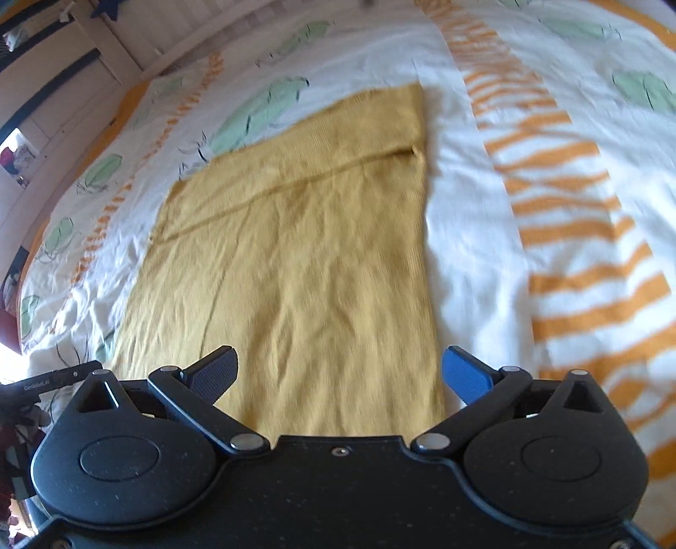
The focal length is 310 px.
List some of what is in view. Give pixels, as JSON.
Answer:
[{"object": "pale wooden bed rail", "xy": [105, 54]}]

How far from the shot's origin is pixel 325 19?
792 mm

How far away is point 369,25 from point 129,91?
1169mm

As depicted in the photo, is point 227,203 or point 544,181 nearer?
point 544,181

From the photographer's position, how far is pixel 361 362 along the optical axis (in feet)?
0.594

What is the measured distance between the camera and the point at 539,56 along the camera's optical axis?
28.8 centimetres

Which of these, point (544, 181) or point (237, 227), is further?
point (237, 227)

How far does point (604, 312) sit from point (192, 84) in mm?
1345

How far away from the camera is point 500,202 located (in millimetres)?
202

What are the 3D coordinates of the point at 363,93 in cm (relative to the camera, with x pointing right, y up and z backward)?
(2.8, 24.4, -37.1)

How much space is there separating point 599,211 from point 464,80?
239 mm

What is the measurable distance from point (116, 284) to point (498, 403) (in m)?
0.514

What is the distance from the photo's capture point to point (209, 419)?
6.2 centimetres

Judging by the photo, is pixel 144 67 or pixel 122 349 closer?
pixel 122 349

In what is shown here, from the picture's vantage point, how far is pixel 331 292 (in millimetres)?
216

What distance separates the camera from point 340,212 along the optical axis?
0.854 ft

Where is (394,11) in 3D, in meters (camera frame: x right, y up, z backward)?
(0.140, 0.707, -0.616)

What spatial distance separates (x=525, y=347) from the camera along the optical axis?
148 millimetres
